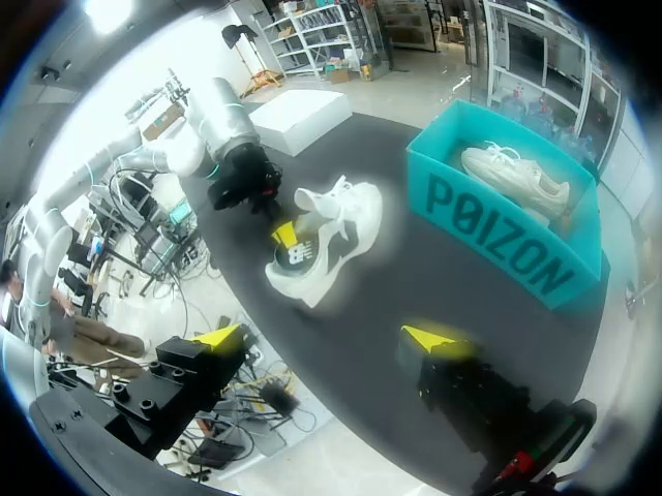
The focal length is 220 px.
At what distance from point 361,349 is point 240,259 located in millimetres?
359

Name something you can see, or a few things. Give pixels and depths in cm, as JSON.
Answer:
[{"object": "shoe", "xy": [329, 241], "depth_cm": 35.6}]

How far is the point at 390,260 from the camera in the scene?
404mm

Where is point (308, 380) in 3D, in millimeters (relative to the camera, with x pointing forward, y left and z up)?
(344, 27, -235)

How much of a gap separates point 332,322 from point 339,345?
0.147 feet

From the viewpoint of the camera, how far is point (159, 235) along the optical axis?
161.5 centimetres

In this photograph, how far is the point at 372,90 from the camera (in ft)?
7.732

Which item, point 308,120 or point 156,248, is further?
point 156,248

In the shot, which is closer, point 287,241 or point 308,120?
point 287,241

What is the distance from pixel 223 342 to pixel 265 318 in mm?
373

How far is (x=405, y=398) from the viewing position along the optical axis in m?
0.281

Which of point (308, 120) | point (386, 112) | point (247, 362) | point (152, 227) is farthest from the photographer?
point (386, 112)

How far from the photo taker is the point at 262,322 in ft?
1.399

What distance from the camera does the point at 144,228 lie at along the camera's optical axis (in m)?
1.563

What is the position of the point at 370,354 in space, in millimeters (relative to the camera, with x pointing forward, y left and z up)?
(337, -80, -178)

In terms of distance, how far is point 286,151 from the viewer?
66.9 centimetres

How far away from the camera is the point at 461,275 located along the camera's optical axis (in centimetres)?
34.4

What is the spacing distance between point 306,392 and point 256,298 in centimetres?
73.7
